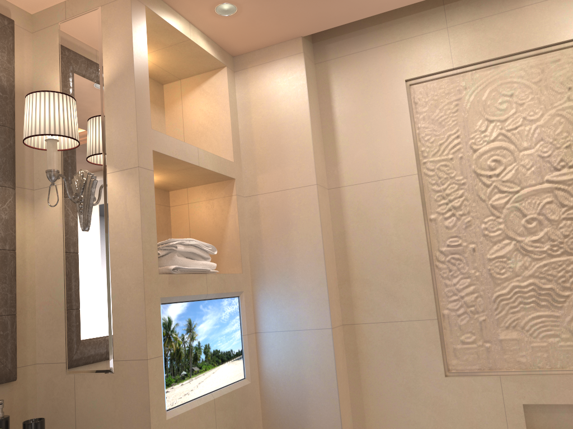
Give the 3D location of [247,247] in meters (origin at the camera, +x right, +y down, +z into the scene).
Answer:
(-0.18, 0.15, 2.34)

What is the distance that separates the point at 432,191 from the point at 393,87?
1.71ft

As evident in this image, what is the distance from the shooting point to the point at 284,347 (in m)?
2.22

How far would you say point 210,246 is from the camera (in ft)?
6.86

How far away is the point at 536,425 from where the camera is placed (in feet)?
6.45

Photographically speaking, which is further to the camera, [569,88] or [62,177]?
[569,88]

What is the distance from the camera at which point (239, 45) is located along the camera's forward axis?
2384 millimetres

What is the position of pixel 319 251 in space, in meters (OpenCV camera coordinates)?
(0.15, 0.16, 2.20)

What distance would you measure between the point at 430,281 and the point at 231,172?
3.32ft

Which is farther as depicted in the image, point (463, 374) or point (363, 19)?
point (363, 19)

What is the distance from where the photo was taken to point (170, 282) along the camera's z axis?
176 cm

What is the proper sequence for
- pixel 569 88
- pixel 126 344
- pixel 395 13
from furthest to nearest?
pixel 395 13 > pixel 569 88 > pixel 126 344

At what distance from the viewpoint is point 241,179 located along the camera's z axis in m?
2.38

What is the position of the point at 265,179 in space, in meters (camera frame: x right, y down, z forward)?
(-0.10, -0.17, 2.35)

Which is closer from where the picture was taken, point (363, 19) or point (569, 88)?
point (569, 88)

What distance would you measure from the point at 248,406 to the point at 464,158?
1.43 m

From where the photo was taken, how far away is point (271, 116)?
2371 millimetres

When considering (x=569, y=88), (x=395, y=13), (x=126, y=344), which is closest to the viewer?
(x=126, y=344)

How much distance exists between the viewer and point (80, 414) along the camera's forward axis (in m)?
1.68

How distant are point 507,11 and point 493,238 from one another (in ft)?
3.22

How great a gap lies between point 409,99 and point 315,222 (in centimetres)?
71

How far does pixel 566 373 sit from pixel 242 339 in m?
1.31

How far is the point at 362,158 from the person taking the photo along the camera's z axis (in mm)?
2323
